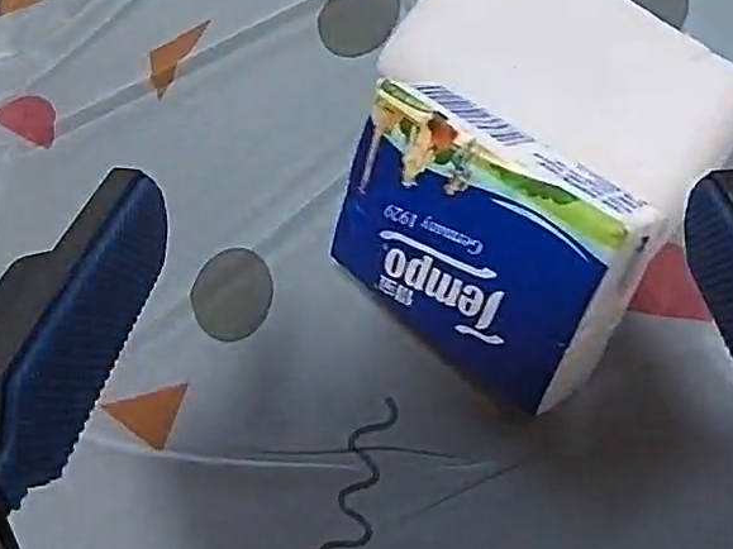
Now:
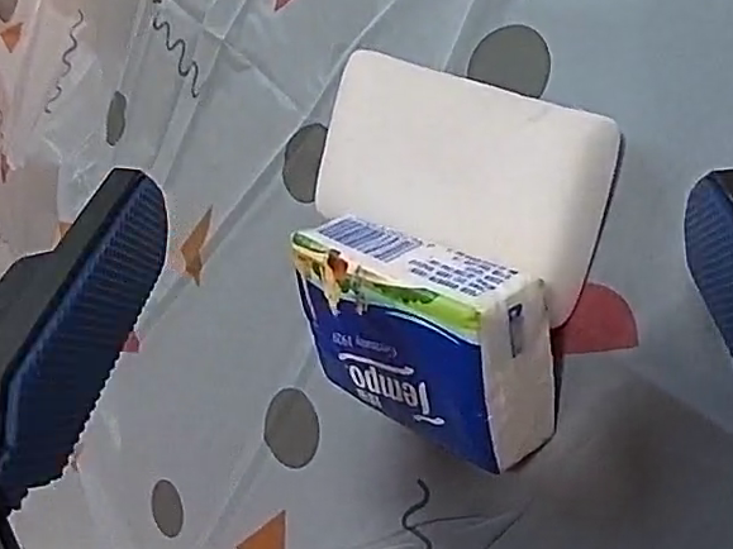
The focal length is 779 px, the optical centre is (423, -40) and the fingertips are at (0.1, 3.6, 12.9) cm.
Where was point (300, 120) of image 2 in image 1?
out of view
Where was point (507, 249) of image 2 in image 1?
[629, 177]
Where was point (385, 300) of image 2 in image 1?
[500, 186]
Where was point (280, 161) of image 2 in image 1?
[320, 2]
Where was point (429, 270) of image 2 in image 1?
[559, 169]
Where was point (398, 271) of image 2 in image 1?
[523, 159]
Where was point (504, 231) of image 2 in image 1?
[628, 157]
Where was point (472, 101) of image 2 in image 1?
[625, 17]
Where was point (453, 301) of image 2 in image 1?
[595, 210]
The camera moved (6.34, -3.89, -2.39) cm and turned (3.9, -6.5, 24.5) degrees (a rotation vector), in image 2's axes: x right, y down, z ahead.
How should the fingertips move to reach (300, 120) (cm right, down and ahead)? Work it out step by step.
Same point in image 1: out of view, so can't triangulate
Depth ≈ 29.5 cm
Right of the camera ≈ -4.8 cm
Down from the camera ≈ 6.2 cm
Offset = (right, down, depth) - fingertips = (-4.8, 6.2, 29.5) - (0.1, 3.6, 12.9) = (-4.9, 2.6, 16.6) cm
Between the fingers? no
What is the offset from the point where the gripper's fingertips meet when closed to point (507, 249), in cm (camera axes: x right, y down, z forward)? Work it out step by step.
Same point in image 1: (629, 177)
Lens distortion: significant, but it mostly cancels in the depth
Without the rotation = (629, 177) rotated by (-3.9, 6.5, -24.5) degrees = (818, 113)
Parallax in x = 818 - 507 = 311 px
Pixels from centre = 818 - 423 = 395 px
Depth = (focal length × move right - pixels from centre × move ahead) / parallax = (779 × 6.34 - 395 × (-2.39)) / 311 = (4938.86 - (-944.05)) / 311 = 5882.91 / 311 = 18.9 cm
Right of the camera ≈ 2.1 cm
Down from the camera ≈ 7.4 cm
Offset = (right, down, depth) - fingertips = (2.1, 7.4, 18.9) - (0.1, 3.6, 12.9) = (2.0, 3.8, 6.0) cm
Between the fingers? no
